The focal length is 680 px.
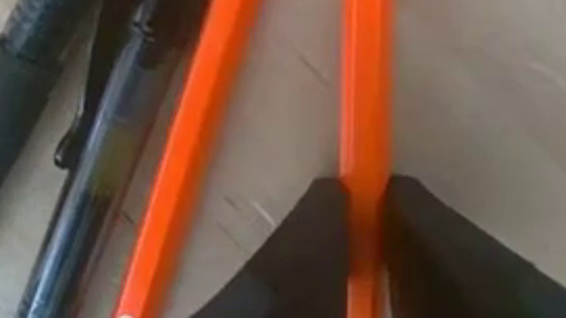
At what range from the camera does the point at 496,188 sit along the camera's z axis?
86mm

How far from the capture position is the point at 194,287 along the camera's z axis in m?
0.10

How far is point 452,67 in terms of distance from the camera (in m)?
0.08

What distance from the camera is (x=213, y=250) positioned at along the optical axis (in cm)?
9.6

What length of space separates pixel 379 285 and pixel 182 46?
0.04 meters

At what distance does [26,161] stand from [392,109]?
0.165ft

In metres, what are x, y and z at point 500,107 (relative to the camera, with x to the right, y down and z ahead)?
(0.027, -0.007, 0.082)

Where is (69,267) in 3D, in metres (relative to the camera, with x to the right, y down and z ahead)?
(-0.029, 0.015, 0.095)

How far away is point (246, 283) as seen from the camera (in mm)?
70

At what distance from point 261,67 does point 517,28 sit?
0.108ft

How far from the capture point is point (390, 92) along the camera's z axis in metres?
0.09

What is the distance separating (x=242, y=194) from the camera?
0.307ft

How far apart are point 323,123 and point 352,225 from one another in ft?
0.05

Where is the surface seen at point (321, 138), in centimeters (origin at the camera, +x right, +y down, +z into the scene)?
(0.5, -0.3, 8.9)

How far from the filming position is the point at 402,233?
0.09m

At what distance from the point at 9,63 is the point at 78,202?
20 mm

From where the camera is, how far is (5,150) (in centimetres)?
9.1

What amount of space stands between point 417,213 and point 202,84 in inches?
1.27
